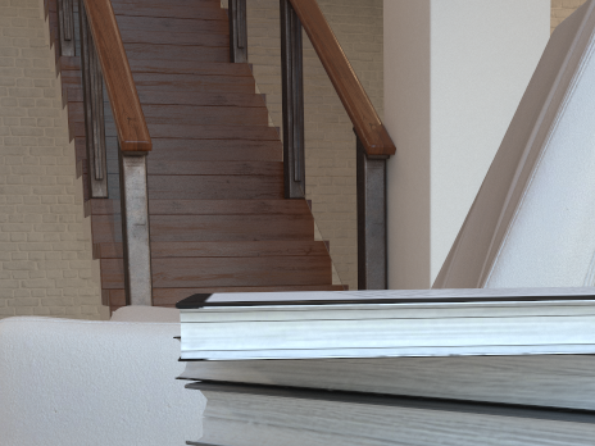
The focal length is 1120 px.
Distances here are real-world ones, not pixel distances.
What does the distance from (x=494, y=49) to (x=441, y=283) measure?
2.10 meters

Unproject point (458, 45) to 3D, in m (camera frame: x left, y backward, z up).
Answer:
(-0.54, -4.00, 0.58)

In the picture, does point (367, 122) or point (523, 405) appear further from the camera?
point (367, 122)

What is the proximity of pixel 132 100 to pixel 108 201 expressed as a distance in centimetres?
68

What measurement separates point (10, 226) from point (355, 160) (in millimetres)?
5357

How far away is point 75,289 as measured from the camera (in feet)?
30.7

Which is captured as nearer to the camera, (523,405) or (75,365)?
(523,405)

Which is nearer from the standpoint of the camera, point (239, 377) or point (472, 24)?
point (239, 377)

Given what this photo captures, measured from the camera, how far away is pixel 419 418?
371mm

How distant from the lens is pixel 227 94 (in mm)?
5930

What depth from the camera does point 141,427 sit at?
136cm

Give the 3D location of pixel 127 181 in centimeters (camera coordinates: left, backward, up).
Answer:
(59, -406, 14)

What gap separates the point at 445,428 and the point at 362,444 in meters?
0.04

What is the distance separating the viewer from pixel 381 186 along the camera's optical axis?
4331 millimetres

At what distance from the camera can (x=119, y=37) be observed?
4591mm

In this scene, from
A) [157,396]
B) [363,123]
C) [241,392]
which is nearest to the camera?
[241,392]

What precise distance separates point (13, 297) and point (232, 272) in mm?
4803

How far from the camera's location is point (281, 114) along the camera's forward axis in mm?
5537

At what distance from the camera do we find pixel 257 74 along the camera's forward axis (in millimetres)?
5966

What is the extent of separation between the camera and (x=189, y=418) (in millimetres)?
1366

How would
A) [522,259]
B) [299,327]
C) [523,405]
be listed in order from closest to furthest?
[299,327] < [523,405] < [522,259]

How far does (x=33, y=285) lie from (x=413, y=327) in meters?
9.22

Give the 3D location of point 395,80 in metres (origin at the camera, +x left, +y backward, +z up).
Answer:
(-0.36, -4.28, 0.50)
